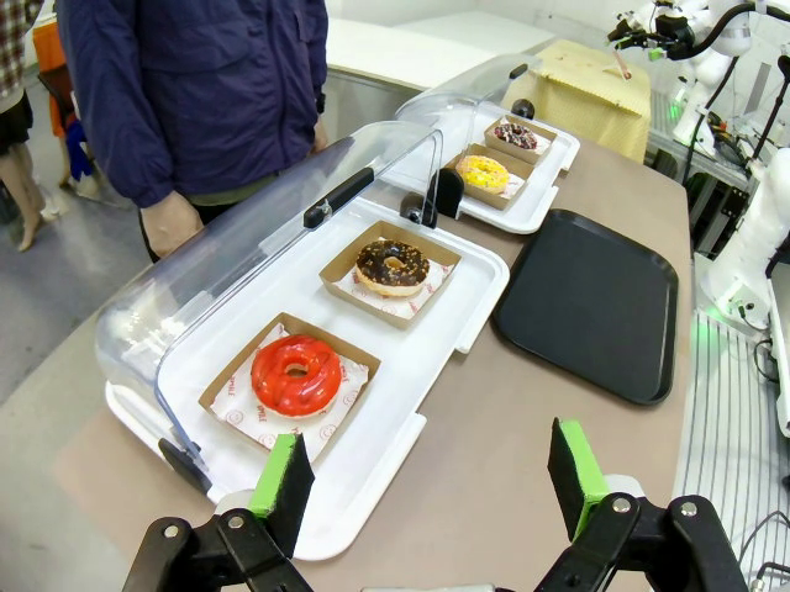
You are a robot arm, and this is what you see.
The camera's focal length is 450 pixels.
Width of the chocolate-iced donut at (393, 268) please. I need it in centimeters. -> 8.9 cm
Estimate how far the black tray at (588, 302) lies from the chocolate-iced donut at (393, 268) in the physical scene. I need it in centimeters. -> 28.5 cm
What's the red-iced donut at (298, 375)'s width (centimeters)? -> 9.0 cm
